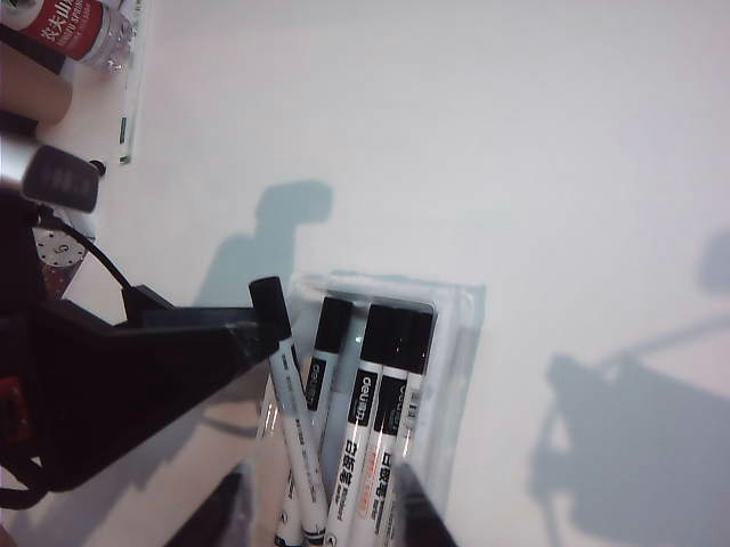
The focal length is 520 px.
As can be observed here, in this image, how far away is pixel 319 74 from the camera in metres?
0.37

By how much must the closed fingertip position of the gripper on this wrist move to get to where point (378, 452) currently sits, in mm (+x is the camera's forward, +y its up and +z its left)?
(165, -54, -12)

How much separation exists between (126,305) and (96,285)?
0.24m

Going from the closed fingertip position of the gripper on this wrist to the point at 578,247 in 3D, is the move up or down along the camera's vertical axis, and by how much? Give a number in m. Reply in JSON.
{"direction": "up", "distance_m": 0.048}

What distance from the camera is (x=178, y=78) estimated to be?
47.0 centimetres

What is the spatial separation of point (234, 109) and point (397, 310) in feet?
0.79

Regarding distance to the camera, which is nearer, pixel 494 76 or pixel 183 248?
pixel 494 76

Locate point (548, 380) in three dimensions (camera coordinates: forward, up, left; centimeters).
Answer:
(24.0, -5.0, -8.1)

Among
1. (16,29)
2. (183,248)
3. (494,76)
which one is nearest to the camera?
(494,76)

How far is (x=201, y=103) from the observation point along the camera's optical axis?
441 millimetres

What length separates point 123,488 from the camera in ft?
1.29

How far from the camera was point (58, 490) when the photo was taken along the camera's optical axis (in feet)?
0.55

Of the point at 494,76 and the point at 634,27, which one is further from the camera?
the point at 494,76

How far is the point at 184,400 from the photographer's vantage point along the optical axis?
18.8 cm

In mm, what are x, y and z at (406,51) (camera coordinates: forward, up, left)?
(327, 138, -22)

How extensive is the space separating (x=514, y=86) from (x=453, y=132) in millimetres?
40

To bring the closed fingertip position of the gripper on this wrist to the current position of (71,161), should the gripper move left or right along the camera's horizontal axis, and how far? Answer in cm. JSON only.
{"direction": "left", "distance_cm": 11.9}

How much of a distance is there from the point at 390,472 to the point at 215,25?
1.305ft

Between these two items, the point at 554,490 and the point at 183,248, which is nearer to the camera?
the point at 554,490

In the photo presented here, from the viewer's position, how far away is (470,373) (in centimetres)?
26.1

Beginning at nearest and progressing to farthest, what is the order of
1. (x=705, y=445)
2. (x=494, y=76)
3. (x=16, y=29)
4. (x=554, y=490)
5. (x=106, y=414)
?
(x=106, y=414) → (x=705, y=445) → (x=554, y=490) → (x=494, y=76) → (x=16, y=29)

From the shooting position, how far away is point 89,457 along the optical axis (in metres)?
0.17

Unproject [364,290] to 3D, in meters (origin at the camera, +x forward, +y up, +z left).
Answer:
(0.293, -0.010, 0.004)

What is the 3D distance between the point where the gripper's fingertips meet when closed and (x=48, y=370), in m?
0.12

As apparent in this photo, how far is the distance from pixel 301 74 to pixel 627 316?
0.900ft

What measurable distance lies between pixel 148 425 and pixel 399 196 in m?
0.18

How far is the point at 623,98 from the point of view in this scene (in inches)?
9.71
